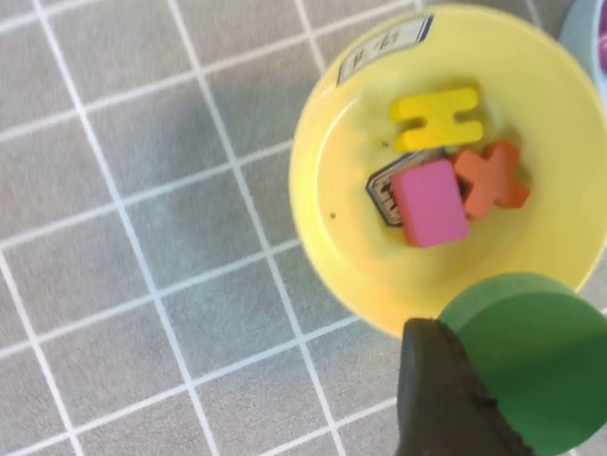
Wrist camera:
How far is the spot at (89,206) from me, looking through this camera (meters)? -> Close to 0.251 meters.
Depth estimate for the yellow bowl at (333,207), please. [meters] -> It's roughly 0.259 meters from the lens.
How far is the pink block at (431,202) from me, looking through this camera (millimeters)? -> The depth is 253 millimeters.
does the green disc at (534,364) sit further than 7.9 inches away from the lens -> no
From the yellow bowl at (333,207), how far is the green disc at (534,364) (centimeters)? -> About 15.4 centimeters, straight-line.
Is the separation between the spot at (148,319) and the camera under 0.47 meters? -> yes
